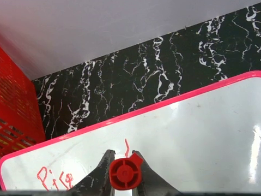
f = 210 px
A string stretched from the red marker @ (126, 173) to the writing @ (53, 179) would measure 192 mm.
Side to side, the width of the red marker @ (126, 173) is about 14 mm.
